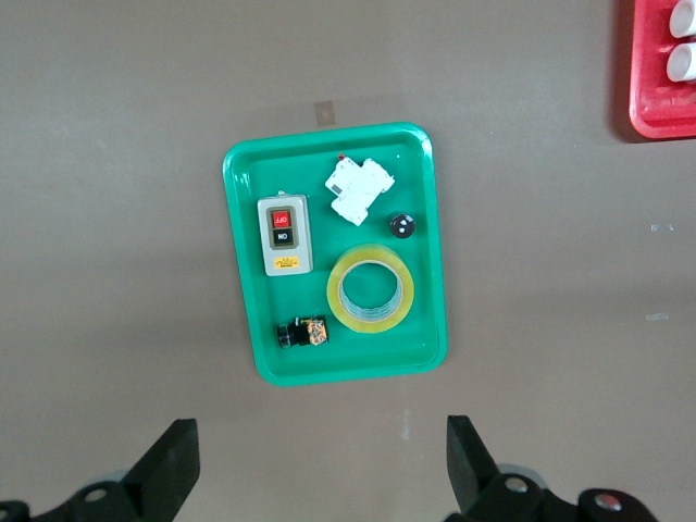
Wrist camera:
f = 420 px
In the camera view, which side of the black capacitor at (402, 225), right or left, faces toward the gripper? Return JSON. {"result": "left"}
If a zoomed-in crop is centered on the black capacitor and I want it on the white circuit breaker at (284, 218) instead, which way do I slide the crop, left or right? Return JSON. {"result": "left"}
